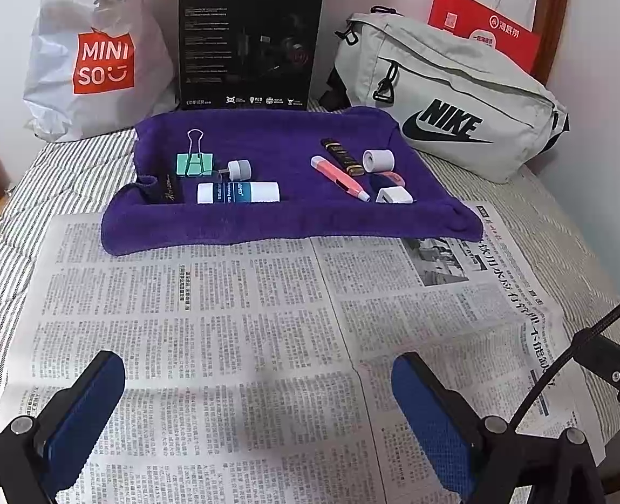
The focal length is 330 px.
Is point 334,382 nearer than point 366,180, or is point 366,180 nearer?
point 334,382

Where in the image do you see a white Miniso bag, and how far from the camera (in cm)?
[84, 47], 29.5 cm

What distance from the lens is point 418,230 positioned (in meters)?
0.342

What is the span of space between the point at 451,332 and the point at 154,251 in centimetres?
27.6

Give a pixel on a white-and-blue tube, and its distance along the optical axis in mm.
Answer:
(237, 192), 291 mm

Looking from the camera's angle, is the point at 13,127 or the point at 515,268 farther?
the point at 13,127

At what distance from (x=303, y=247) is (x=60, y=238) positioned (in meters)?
0.244

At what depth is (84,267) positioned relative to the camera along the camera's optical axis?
247 mm

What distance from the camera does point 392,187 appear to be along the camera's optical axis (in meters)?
0.356

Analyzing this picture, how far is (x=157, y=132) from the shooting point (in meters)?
0.361

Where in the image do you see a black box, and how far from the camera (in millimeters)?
[250,43], 421 millimeters

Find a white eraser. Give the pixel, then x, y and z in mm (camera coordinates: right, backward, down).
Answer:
[394,196], at (91, -343, -58)

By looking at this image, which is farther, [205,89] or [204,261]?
[205,89]

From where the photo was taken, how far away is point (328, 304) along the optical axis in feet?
0.887

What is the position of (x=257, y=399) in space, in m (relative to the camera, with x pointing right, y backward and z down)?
(-0.032, -0.202, 0.097)

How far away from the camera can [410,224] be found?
1.097ft

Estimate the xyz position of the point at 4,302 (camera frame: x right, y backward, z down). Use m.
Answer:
(-0.274, -0.203, 0.045)

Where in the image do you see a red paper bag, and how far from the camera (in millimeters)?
(485,29), 448 millimeters

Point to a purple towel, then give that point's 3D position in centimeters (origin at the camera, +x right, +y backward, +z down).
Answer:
(279, 139), at (-3.9, -43.3, -15.3)

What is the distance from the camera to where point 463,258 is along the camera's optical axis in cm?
34.2

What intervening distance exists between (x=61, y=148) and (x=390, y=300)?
486 millimetres

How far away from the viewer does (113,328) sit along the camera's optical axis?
0.711 feet

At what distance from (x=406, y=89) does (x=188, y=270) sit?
0.394 metres
